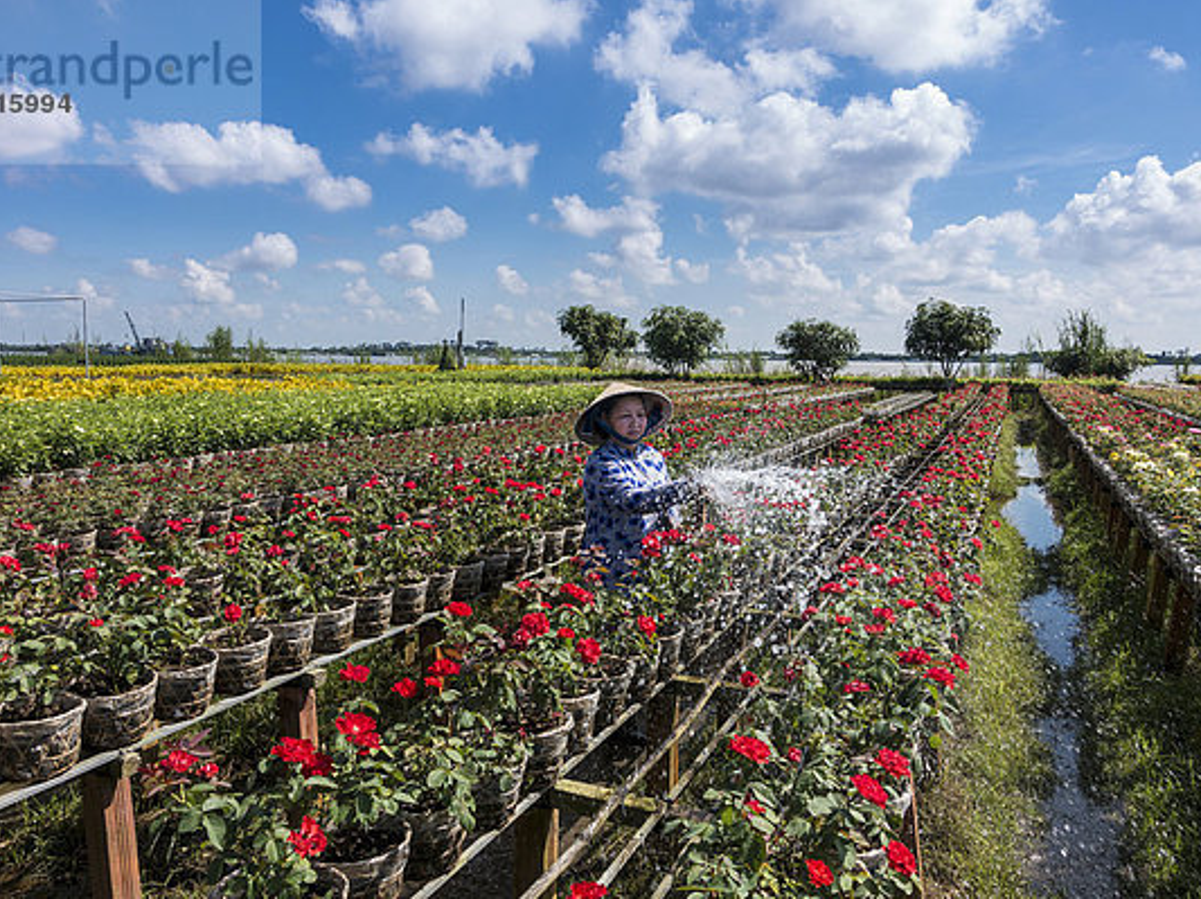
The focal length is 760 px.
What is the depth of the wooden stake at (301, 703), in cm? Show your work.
Opposite edges: (299, 671), (297, 739)
Physical size ≈ 30.4 cm
Size in pixels = √((299 − 297)² + (739 − 671)²) = 68 px
Distance = focal length × physical size ÷ size in pixels = 760 × 30.4 ÷ 68 = 339.8 cm
